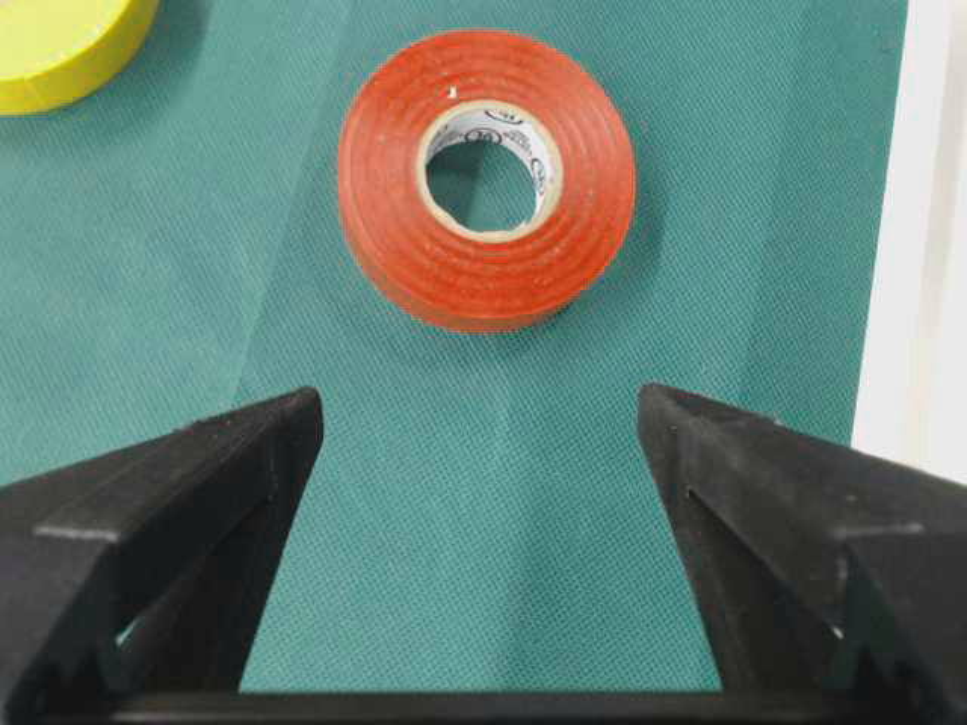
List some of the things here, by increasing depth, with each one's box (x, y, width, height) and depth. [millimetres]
- yellow round object: [0, 0, 159, 115]; 230 mm
- red tape roll: [338, 30, 298, 302]; 244 mm

